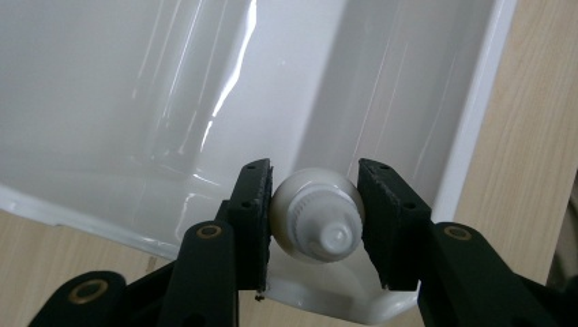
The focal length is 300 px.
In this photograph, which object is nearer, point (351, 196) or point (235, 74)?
point (351, 196)

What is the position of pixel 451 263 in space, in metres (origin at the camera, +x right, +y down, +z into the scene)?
(0.033, 0.020, 0.059)

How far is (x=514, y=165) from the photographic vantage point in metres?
0.223

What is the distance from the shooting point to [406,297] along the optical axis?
7.9cm

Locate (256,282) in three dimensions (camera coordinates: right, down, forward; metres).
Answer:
(-0.008, 0.032, 0.078)

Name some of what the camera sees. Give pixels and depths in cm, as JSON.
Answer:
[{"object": "small white capped tube", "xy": [316, 221], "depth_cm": 8.1}]

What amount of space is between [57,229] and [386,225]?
263 millimetres

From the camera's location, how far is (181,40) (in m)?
0.234

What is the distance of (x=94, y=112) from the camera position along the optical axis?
23.4 cm

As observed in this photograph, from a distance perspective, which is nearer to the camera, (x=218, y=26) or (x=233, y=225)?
(x=233, y=225)

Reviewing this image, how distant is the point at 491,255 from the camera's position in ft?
0.203

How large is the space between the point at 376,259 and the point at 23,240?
283 mm

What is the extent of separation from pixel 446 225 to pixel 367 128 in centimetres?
16.2

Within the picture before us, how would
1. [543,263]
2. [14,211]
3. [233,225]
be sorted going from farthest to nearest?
1. [543,263]
2. [14,211]
3. [233,225]

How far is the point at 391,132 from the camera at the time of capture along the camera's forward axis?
226 millimetres

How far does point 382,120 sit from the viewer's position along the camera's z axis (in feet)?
0.744

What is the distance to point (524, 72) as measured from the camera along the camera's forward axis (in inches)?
8.95

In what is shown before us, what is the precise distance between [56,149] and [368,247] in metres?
0.256
